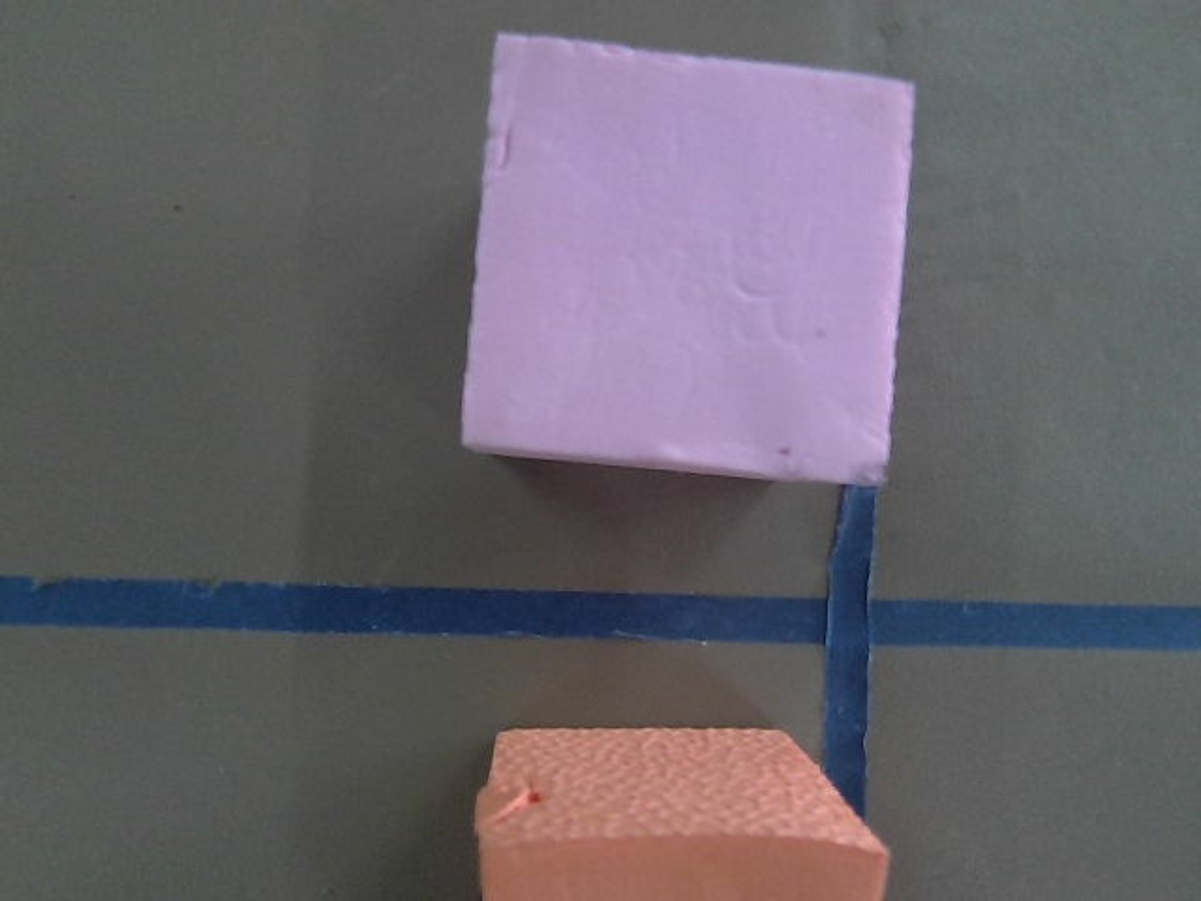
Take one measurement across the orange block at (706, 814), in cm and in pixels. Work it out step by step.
True size ≈ 5.9 cm
Edge pixels: (475, 814), (858, 814)
Size in the image = 858 − 475 = 383 px
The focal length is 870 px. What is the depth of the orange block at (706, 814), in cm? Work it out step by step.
Distance from the camera = focal length × true size ÷ size in the image = 870 × 5.9 ÷ 383 = 13.4 cm
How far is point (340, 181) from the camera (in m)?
0.18
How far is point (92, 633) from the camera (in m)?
0.17
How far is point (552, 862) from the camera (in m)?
0.12
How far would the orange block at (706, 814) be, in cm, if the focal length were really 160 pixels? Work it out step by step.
Distance from the camera = focal length × true size ÷ size in the image = 160 × 5.9 ÷ 383 = 2.5 cm
